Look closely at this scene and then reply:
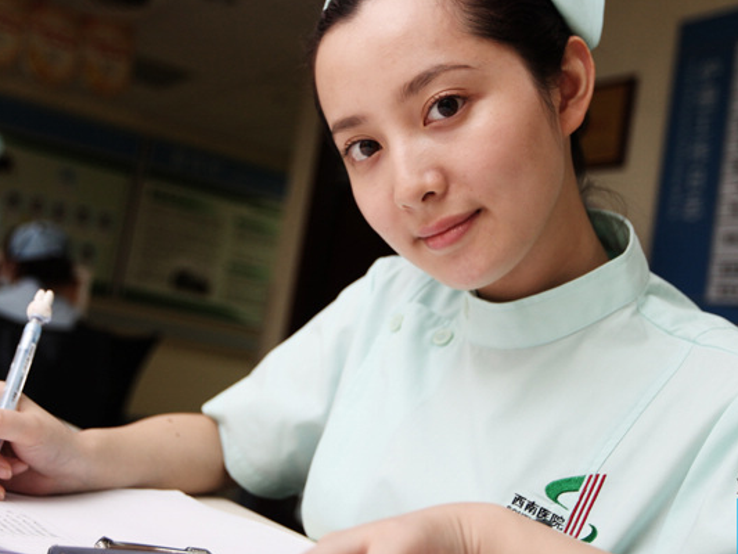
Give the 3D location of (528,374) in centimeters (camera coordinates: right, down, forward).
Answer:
(15, 9, 83)

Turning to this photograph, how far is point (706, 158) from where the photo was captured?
2878mm

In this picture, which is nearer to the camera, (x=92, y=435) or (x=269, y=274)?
(x=92, y=435)

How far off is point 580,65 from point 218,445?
1.95 feet

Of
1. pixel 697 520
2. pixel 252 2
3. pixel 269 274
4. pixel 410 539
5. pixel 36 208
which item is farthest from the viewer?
pixel 269 274

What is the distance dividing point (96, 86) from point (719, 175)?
298 centimetres

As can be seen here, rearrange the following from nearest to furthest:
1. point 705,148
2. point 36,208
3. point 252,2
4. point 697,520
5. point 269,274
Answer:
point 697,520 < point 705,148 < point 252,2 < point 36,208 < point 269,274

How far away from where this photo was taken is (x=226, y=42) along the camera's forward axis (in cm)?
503

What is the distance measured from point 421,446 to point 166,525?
0.82ft

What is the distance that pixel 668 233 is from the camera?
295 centimetres

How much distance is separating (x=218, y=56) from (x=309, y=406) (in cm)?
462

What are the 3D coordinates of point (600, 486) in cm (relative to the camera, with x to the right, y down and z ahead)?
(19, 17, 73)

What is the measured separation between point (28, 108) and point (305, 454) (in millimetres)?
5721

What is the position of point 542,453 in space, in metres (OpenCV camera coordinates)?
(0.15, 0.15, 0.77)

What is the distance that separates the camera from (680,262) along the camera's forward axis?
9.52 feet

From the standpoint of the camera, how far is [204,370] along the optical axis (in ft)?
22.7

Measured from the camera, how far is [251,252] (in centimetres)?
712

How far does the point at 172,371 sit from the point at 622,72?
460 centimetres

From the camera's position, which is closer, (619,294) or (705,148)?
(619,294)

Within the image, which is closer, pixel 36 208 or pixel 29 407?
pixel 29 407

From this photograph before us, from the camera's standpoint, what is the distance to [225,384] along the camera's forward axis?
22.9 feet

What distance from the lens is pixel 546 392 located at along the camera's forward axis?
80cm

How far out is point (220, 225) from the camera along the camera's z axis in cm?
692
